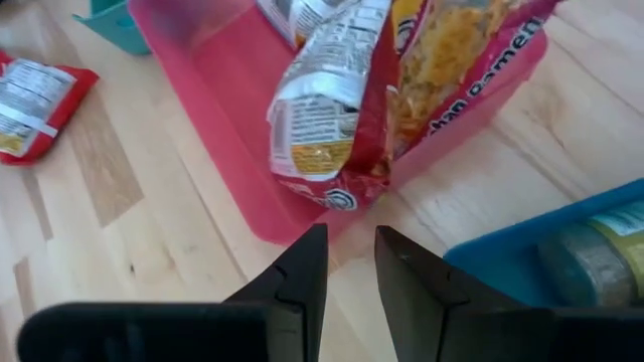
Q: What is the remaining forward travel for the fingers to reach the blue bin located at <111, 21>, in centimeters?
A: 22.5 cm.
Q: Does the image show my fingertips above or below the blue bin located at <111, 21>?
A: Below.
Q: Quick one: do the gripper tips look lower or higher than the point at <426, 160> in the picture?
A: Lower.
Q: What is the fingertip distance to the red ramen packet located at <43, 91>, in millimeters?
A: 359 mm.
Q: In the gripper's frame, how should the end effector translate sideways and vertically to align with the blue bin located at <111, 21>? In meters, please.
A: Left 0.198 m / up 0.088 m.
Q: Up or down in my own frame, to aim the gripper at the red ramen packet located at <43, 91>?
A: Up.
